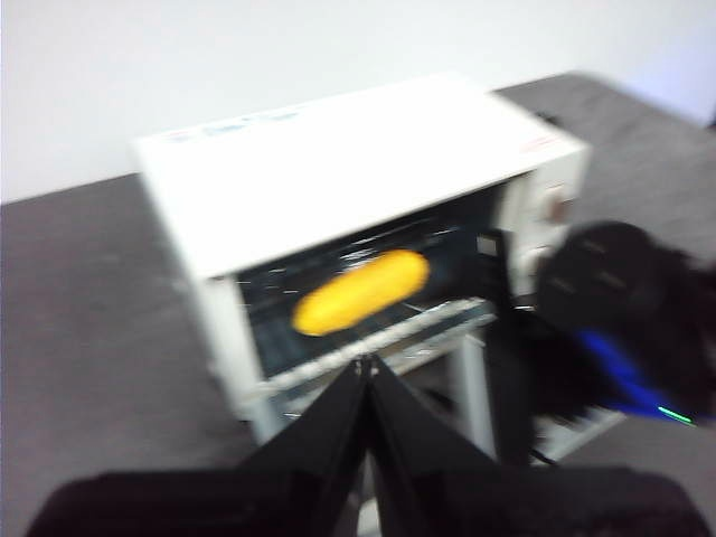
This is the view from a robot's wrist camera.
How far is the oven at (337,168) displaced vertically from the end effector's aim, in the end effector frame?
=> A correction of 0.1 cm up.
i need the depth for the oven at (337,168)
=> 42.8 cm or so.
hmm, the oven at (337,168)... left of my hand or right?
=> Left, as far as I can tell.
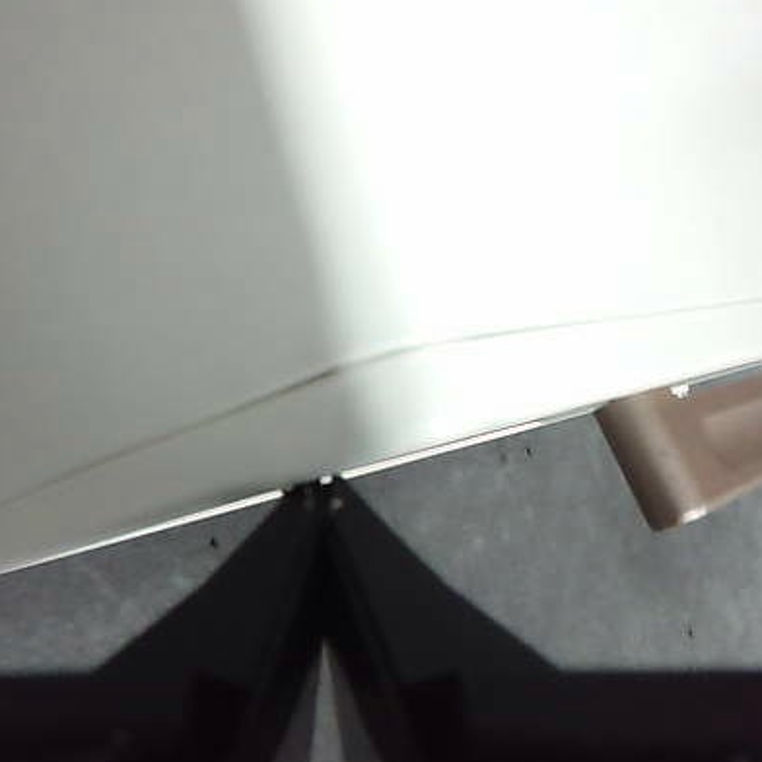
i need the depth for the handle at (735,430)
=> 19.8 cm or so.
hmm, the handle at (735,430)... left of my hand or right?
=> Right, as far as I can tell.
